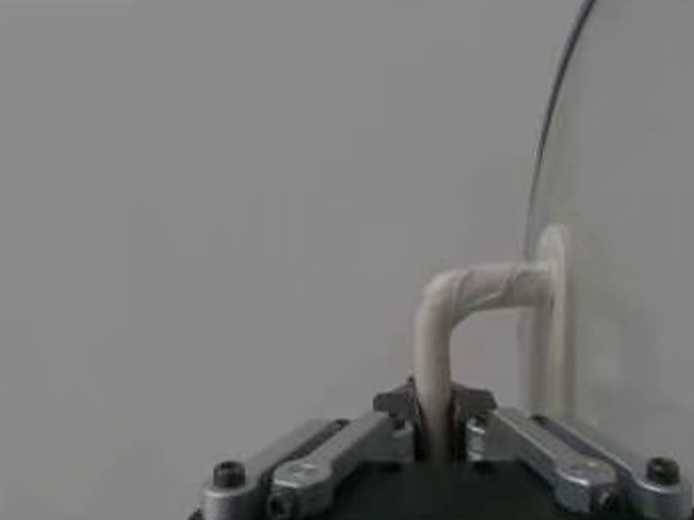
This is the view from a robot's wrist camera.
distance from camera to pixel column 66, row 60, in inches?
Approximately 21.7 inches.
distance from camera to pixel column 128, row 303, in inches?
Approximately 22.8 inches.
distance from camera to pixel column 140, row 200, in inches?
Approximately 22.1 inches.
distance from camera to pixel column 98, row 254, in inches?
Approximately 22.7 inches.
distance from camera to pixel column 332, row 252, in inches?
Approximately 21.6 inches.
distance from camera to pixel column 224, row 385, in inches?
Approximately 22.8 inches.
